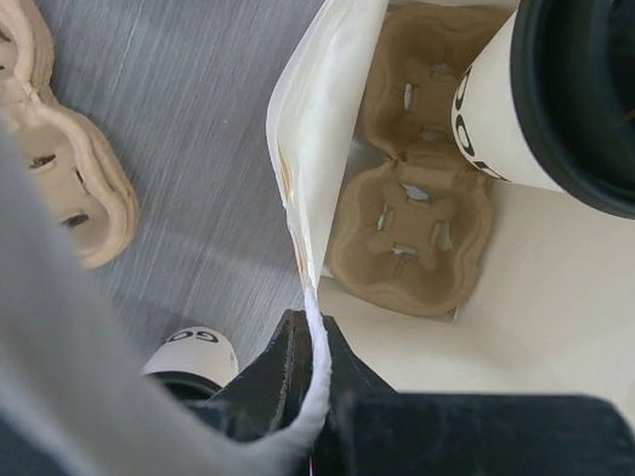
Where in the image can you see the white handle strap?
(5, 332)

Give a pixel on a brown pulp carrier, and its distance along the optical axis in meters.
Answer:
[410, 228], 0.365 meters

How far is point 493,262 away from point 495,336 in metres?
0.05

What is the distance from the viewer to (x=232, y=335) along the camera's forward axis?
0.39 metres

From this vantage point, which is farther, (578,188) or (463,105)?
(463,105)

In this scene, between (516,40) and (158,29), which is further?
(158,29)

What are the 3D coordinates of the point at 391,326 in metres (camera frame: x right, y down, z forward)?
(0.051, 0.060, 0.323)

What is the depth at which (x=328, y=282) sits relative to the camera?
370mm

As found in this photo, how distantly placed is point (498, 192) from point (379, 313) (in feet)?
0.38

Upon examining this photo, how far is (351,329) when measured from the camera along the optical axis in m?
0.32

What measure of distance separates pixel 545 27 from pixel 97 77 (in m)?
0.31

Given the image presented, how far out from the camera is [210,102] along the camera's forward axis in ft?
1.15

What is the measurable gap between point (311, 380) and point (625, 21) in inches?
4.24

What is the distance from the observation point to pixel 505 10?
30.4cm

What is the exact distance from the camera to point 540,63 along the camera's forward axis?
0.405 feet

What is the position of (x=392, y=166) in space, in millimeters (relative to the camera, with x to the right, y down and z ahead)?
(50, -47, 317)

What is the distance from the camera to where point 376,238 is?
370mm

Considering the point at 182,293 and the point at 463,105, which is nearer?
the point at 463,105

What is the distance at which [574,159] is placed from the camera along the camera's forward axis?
0.13 meters
